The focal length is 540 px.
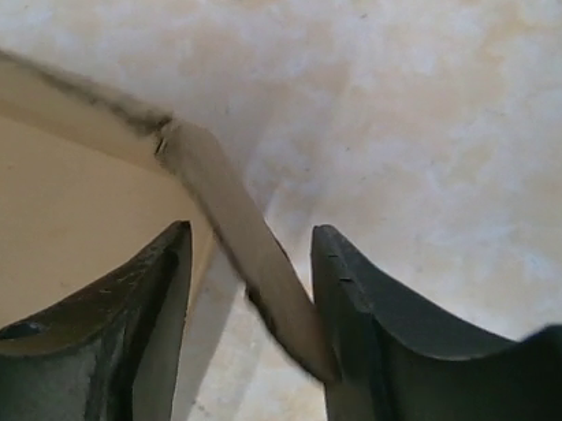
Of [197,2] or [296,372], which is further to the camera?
[197,2]

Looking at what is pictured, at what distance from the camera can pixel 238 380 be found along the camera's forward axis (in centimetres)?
34.1

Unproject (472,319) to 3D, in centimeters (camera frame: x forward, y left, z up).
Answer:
(32.7, -11.3, -6.4)

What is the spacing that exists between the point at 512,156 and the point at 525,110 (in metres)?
0.03

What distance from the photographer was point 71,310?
0.09 meters

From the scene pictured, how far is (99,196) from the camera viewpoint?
0.35m

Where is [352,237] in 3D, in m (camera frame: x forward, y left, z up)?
(0.340, -0.044, -0.016)

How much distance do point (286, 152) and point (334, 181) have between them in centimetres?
3.6

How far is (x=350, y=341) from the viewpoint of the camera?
0.09m

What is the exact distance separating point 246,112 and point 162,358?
268mm

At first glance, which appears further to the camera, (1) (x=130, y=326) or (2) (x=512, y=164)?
(2) (x=512, y=164)

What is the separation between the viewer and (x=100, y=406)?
6.4 centimetres

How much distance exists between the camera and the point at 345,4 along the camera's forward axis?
1.157ft

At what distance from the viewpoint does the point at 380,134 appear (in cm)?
34.3

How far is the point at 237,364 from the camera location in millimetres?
342

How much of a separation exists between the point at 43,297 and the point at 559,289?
1.042 feet

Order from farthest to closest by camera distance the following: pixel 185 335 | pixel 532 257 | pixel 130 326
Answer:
pixel 185 335, pixel 532 257, pixel 130 326

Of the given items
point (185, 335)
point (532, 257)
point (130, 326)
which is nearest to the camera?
point (130, 326)

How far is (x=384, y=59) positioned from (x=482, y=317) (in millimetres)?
171

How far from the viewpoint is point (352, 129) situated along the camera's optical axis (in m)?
0.34

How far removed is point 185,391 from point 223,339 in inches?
1.60

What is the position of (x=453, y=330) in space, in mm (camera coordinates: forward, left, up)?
(81, -25, -17)

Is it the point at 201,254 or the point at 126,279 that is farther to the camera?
the point at 201,254
